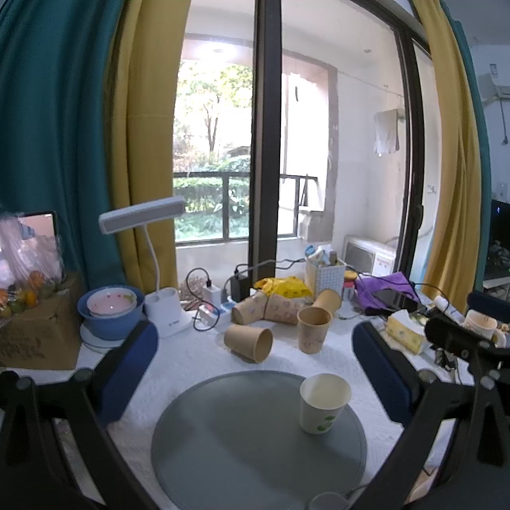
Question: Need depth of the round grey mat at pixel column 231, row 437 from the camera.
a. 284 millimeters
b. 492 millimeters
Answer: a

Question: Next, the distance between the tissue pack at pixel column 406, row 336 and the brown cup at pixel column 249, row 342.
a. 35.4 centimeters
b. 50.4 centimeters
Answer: a

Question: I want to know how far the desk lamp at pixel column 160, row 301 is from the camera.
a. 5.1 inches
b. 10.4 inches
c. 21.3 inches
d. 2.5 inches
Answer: c

